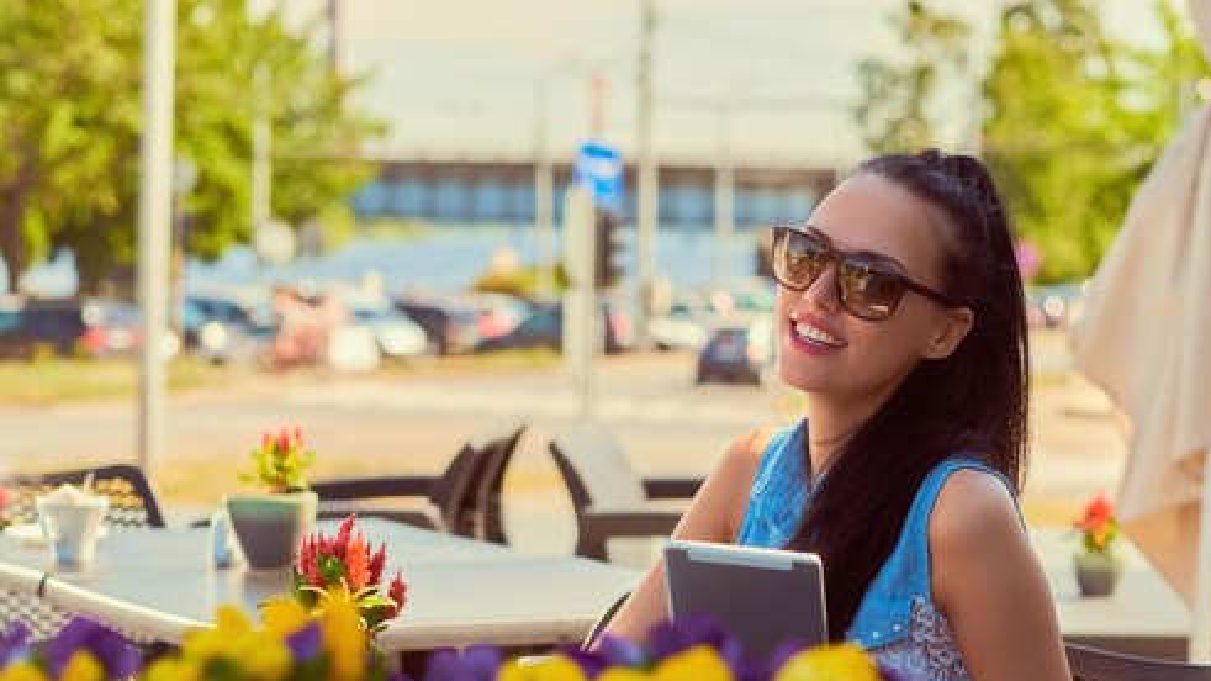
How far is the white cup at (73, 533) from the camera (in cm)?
652.5
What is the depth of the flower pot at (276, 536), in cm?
648.2
